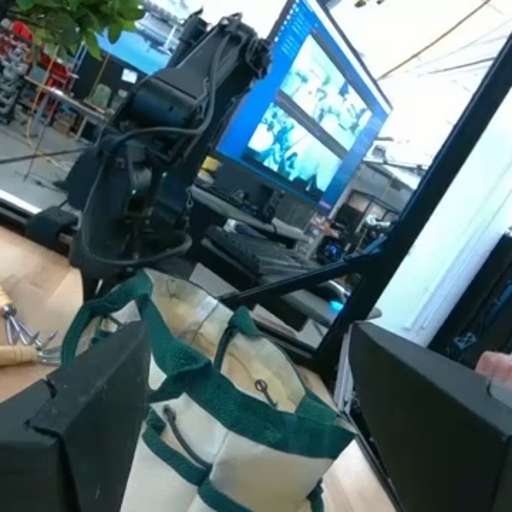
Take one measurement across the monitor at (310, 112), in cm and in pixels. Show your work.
Physical span: about 39.2 cm
Edges: (275, 186), (345, 41)
Span in pixels = sqrt((345 - 275)^2 + (186 - 41)^2) = 161 px
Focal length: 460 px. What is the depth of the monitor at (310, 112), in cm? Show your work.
Depth = focal length * physical span / span in pixels = 460 * 39.2 / 161 = 112.0 cm
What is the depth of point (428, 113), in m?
4.339
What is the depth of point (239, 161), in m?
1.076
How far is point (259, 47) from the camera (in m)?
0.520
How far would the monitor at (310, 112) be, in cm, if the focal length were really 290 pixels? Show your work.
Depth = focal length * physical span / span in pixels = 290 * 39.2 / 161 = 70.6 cm
